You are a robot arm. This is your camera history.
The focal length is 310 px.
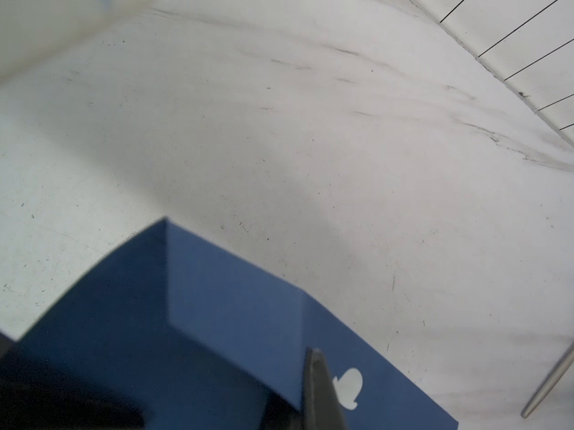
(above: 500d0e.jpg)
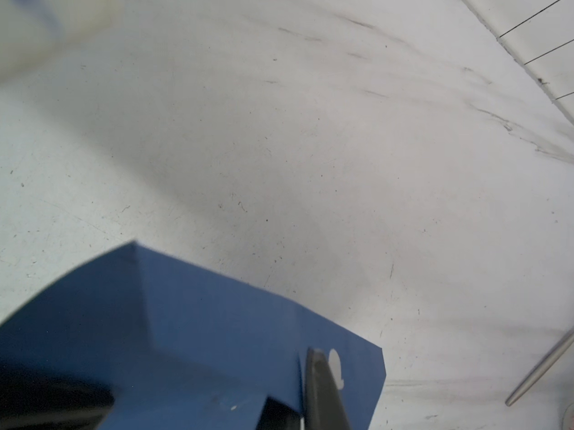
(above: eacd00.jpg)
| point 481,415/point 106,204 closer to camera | point 106,204 |
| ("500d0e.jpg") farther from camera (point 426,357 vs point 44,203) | point 426,357 |
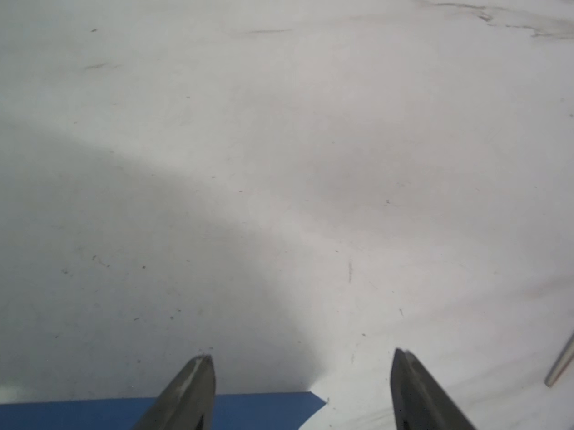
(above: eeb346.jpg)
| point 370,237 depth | 23 centimeters |
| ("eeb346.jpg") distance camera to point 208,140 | 21 centimeters |
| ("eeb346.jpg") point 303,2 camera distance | 23 centimeters |
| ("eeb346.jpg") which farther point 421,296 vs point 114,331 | point 421,296 |
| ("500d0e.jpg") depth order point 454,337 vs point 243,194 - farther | point 454,337 |
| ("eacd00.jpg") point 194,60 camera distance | 26 centimeters |
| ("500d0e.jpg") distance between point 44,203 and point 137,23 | 16 centimeters |
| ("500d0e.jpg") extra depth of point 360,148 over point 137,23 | 6 centimeters |
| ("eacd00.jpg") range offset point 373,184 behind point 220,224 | 5 centimeters |
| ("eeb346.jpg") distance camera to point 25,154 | 19 centimeters |
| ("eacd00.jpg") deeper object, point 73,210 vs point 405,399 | point 405,399 |
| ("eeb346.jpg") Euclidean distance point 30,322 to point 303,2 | 27 centimeters |
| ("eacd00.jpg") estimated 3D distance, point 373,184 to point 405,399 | 20 centimeters |
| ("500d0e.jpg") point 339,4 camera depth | 36 centimeters |
